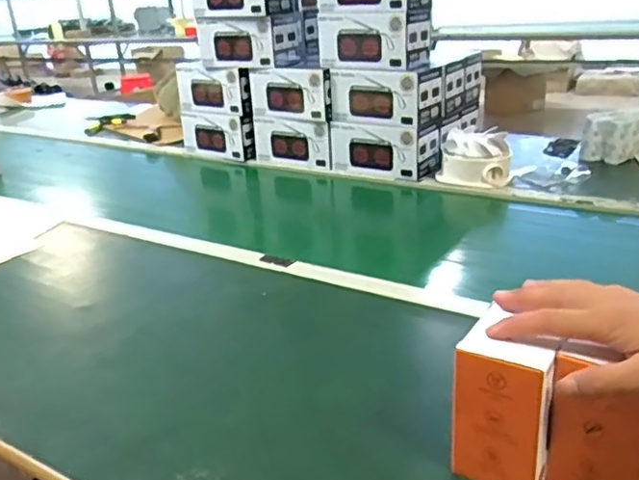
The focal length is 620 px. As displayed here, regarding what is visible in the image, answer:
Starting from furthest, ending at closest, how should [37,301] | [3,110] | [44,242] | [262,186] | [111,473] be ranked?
[3,110] > [262,186] > [44,242] > [37,301] > [111,473]

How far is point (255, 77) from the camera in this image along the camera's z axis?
1.271 m

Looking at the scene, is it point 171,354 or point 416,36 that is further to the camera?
point 416,36

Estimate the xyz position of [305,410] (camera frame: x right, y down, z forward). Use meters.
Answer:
(-0.012, 0.152, 0.553)

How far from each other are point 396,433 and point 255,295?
29.2cm

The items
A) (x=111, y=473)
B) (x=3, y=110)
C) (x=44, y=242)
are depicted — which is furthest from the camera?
(x=3, y=110)

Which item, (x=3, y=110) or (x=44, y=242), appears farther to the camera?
(x=3, y=110)

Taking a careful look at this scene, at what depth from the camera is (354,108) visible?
1.184m

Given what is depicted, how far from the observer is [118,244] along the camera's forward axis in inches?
37.19

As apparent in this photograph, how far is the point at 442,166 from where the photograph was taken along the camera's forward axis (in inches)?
45.32

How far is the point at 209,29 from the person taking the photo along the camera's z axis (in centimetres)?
127.6

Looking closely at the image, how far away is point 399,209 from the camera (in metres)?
1.208

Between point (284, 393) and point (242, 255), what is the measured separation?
1.113ft

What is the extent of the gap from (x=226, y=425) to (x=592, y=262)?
0.750 metres

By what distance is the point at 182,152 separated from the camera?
144.4 centimetres

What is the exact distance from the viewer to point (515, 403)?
1.380 ft

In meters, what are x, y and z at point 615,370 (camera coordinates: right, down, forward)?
(0.180, 0.079, 0.373)

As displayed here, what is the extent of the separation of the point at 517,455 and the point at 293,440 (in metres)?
0.182

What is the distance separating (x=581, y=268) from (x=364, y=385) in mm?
632

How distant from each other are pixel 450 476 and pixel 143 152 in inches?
49.88

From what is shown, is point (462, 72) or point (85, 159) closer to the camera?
point (462, 72)

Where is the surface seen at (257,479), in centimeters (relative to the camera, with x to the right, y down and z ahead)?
(-4.8, 18.4, 47.6)

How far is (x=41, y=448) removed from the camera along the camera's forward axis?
0.522m
